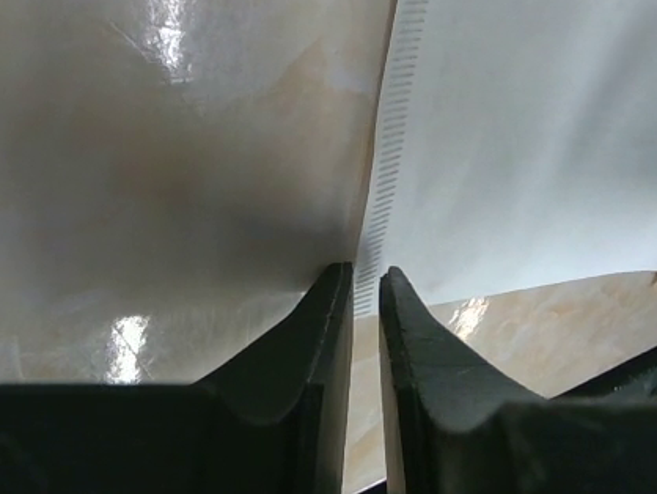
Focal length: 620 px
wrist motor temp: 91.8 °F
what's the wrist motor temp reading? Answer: 91.8 °F
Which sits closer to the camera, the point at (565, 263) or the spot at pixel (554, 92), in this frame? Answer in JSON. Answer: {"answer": "spot at pixel (554, 92)"}
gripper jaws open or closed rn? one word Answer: Open
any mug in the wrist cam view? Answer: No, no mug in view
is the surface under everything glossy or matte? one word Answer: Glossy
